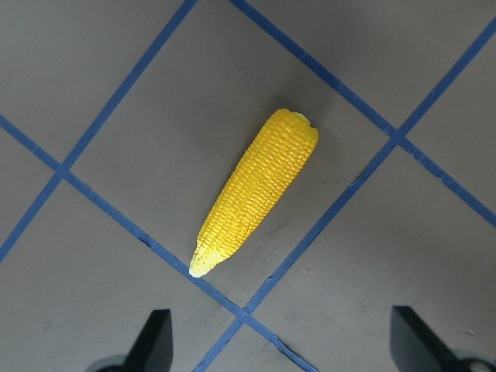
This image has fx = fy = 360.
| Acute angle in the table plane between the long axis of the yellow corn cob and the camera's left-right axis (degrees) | 56 deg |
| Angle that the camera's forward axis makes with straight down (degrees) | 7 deg |
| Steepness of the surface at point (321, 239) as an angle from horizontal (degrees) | 0 deg |
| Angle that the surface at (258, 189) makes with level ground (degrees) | 3 deg |
